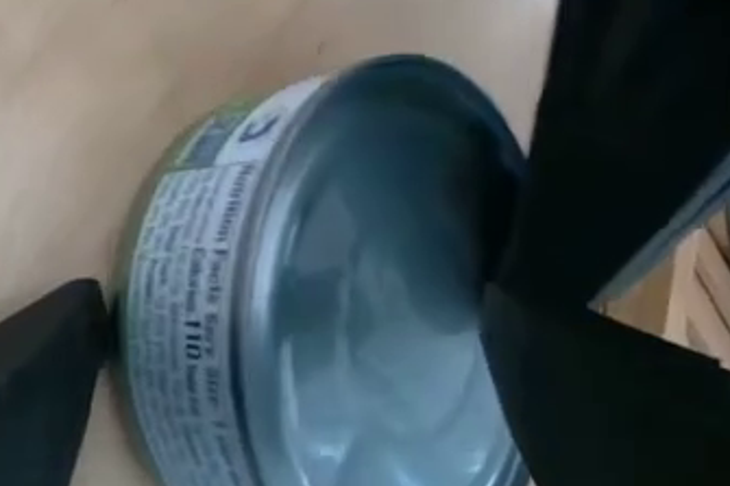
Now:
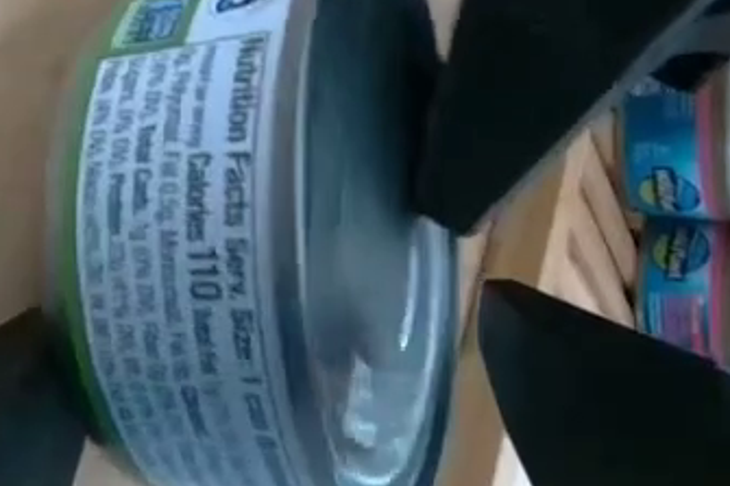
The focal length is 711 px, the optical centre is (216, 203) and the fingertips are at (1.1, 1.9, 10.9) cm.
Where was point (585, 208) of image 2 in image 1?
[703, 295]
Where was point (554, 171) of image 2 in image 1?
[666, 258]
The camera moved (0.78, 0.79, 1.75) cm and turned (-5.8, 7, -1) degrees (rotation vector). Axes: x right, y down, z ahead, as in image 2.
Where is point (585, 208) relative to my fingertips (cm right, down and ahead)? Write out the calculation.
Same point in image 1: (703, 295)
Lens distortion: small, but the point shifts too little to triangulate reliably
Estimated depth ≈ 30.9 cm
Right of the camera ≈ 16.2 cm
Down from the camera ≈ 0.2 cm
Offset = (right, down, depth) − fingertips = (16.2, 0.2, 30.9) − (1.1, 1.9, 10.9) = (15.1, -1.7, 20.0) cm
Is that point where the fingertips would close? no
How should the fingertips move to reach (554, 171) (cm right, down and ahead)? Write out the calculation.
Same point in image 1: (666, 258)
Lens distortion: small, but the point shifts too little to triangulate reliably
Estimated depth ≈ 23.2 cm
Right of the camera = (x − centre x) × depth / focal length = (554 − 216) × 23.2 / 711 = 11.0 cm
Down from the camera = (y − centre y) × depth / focal length = (171 − 203) × 23.2 / 711 = -1.0 cm
Offset = (right, down, depth) − fingertips = (11.0, -1.0, 23.2) − (1.1, 1.9, 10.9) = (9.9, -2.9, 12.3) cm
Is that point where the fingertips would close? no
